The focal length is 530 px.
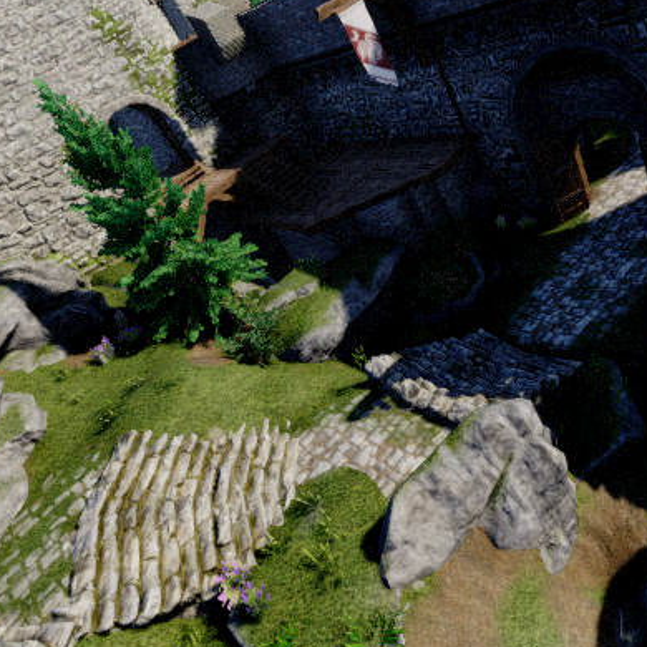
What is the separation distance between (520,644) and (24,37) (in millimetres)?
23485

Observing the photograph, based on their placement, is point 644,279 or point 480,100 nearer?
point 644,279

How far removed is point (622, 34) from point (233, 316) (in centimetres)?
1402

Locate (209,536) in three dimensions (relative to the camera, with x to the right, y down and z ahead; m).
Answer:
(-2.03, 3.93, 11.37)

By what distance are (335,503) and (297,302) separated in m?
7.21

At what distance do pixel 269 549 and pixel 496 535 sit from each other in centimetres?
430

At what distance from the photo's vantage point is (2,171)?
20.5 m

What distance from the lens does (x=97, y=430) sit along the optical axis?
1418cm

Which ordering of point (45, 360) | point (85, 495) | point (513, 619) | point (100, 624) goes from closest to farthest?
point (513, 619) → point (100, 624) → point (85, 495) → point (45, 360)

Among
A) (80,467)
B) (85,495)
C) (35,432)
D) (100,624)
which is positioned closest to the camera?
(100,624)

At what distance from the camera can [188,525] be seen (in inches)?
459

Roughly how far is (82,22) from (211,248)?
12178 millimetres

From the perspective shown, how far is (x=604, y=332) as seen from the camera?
44.3 feet

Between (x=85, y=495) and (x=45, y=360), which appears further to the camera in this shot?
(x=45, y=360)

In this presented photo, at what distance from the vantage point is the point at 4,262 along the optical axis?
57.9 feet

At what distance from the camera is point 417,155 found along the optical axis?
19592mm

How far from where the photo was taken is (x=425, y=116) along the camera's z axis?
1982cm

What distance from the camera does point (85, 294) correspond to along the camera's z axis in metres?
18.4

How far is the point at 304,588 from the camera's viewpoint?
32.9ft

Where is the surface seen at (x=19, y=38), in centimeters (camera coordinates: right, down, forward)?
(-1081, -1039, 1966)

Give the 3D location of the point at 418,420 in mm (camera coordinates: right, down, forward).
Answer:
(2196, 2065, 12041)

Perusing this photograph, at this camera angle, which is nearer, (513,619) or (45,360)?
(513,619)

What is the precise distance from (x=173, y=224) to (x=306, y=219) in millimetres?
5891
